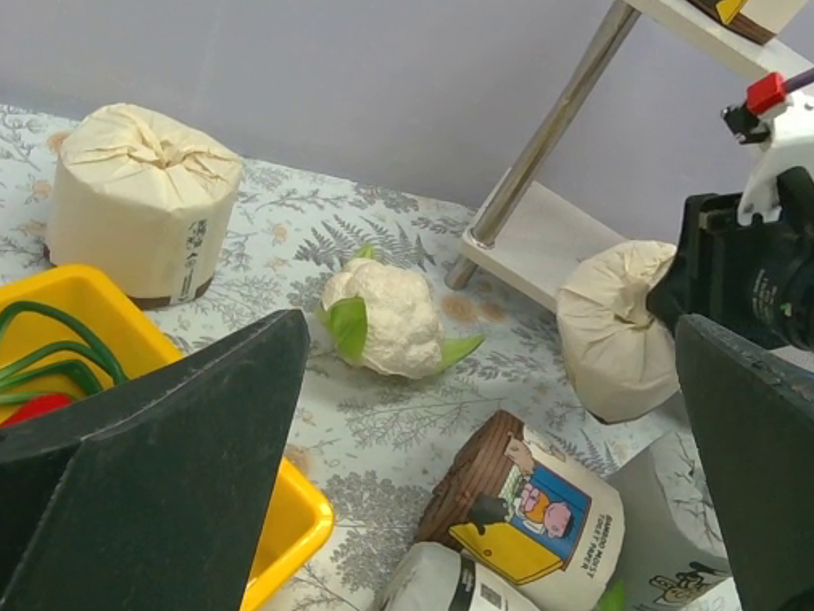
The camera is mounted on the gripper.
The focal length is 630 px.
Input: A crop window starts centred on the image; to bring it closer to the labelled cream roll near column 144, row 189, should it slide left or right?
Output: left
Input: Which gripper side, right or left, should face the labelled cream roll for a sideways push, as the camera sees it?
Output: left
